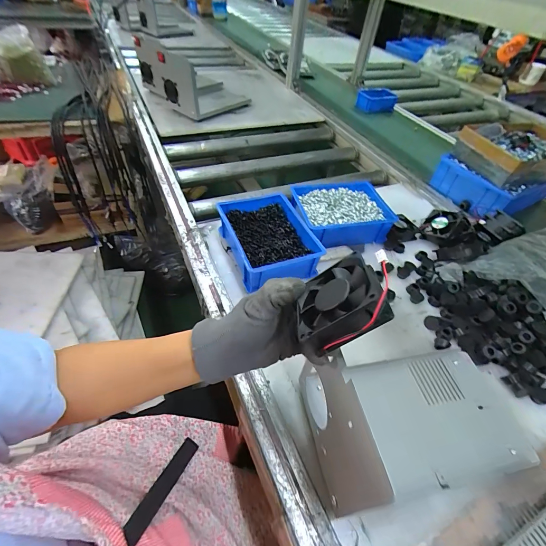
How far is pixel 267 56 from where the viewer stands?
146.9 cm

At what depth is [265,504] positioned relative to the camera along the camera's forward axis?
47.5cm

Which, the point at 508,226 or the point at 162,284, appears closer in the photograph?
the point at 508,226

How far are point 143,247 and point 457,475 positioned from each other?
1302 mm

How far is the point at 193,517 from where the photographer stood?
15.36 inches

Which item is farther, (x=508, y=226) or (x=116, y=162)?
(x=116, y=162)

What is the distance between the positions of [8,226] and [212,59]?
1166 millimetres

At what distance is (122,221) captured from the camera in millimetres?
1213

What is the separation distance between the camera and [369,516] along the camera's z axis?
32.9 centimetres

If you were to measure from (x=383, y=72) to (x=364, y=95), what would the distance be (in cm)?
54.8

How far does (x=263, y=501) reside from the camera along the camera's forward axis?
1.571 feet

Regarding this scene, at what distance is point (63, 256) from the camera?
3.439ft

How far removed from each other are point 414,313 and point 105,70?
1288 millimetres

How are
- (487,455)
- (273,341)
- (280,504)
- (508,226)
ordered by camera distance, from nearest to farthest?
(273,341) < (280,504) < (487,455) < (508,226)

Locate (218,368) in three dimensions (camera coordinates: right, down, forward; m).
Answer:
(-0.054, 0.094, 0.294)

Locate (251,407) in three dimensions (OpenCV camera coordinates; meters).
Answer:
(-0.029, 0.178, 0.394)

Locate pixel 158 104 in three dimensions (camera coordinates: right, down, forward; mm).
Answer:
(-377, -554, 983)

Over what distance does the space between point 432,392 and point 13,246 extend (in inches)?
55.64

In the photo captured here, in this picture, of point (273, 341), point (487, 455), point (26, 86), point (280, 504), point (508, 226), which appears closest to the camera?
point (273, 341)

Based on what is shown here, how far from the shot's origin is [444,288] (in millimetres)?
538

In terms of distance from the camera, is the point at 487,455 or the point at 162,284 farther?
the point at 162,284

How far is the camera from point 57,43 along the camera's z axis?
1.863 meters

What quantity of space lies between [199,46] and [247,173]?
1.044 metres
